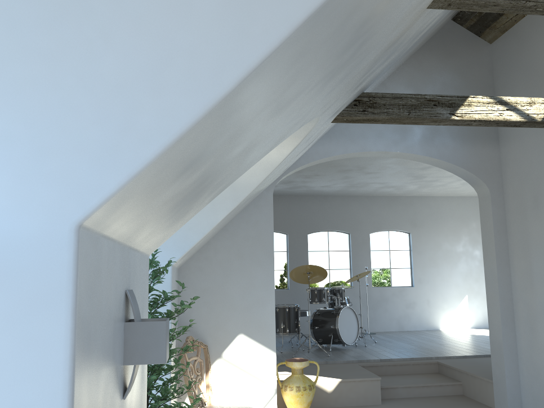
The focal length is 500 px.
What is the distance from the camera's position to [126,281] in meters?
1.57

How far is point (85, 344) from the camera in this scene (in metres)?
1.01

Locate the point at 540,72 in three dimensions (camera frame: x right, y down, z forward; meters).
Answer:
(2.82, -1.38, 5.26)

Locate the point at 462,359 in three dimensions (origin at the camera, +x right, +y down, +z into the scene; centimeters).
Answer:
(278, 226, 728)

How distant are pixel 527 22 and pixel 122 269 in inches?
220

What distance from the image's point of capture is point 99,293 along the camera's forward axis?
1156 millimetres

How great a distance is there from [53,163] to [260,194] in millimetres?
4531

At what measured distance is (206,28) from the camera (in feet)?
3.19

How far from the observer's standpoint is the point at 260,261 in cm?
537

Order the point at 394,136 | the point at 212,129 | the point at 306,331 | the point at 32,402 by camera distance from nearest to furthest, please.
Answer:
the point at 32,402
the point at 212,129
the point at 394,136
the point at 306,331

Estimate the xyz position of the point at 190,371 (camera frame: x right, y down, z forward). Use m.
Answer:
(-0.78, 1.59, 4.75)

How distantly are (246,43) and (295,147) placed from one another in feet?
9.21

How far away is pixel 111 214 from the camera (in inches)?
42.6

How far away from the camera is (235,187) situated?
13.3ft

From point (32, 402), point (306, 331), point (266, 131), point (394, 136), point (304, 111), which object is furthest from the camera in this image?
point (306, 331)

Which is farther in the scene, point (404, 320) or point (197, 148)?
point (404, 320)

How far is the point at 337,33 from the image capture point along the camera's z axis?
1.35 metres

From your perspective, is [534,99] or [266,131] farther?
[534,99]

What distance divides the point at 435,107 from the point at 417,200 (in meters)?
6.96

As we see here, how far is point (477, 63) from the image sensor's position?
6093 mm

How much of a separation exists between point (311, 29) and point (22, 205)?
0.69 meters

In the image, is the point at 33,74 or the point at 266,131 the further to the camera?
the point at 266,131

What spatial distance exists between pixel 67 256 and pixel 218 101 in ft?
1.37
